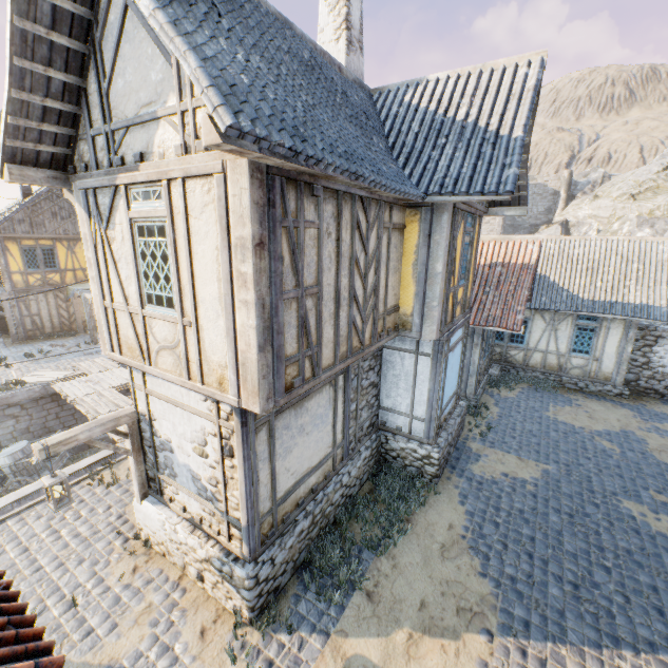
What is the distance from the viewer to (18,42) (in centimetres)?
421

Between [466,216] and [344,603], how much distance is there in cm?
850

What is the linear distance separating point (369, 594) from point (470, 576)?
2.00m

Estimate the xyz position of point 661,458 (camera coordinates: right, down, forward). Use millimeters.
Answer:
(9844, 3745, 10157)

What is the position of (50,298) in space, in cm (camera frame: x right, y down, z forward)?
(-1717, -217, 2044)

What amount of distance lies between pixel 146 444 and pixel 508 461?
31.2 ft

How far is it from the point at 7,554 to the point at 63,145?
310 inches

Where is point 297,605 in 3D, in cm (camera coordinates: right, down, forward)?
(-65, 476, 594)

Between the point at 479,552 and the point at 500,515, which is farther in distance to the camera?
the point at 500,515

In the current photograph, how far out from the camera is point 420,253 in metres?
7.31

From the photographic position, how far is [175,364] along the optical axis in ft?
16.9

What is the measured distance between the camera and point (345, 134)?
5.34m

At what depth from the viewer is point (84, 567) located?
654 cm

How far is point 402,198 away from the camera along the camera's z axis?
6357 millimetres

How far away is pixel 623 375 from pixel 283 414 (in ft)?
50.6

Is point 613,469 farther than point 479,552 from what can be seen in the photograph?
Yes

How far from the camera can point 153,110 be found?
170 inches

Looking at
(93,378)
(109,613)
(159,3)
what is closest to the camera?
(159,3)

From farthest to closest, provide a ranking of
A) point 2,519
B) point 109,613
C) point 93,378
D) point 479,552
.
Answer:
point 93,378
point 2,519
point 479,552
point 109,613

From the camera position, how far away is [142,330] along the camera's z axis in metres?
5.36

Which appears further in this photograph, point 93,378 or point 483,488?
point 93,378

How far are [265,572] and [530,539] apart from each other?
567 cm

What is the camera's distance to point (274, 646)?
5334 millimetres
